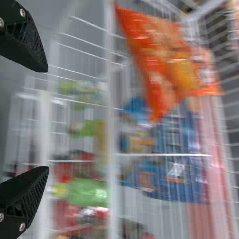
range the point at 4,24 to the point at 19,204 (meters) = 0.106
shallower of the point at 19,207 and the point at 36,44 = point at 19,207
the point at 3,29 camera distance (meters) = 0.110
distance camera to the point at 9,55 (meters) = 0.137
Euclidean the point at 36,44–the point at 9,55 (meters) = 0.020
real distance the point at 3,29 to the point at 19,207 (meters) = 0.104
the point at 21,48 camera depth (meters) = 0.128
depth of the point at 19,204 (meters) = 0.120
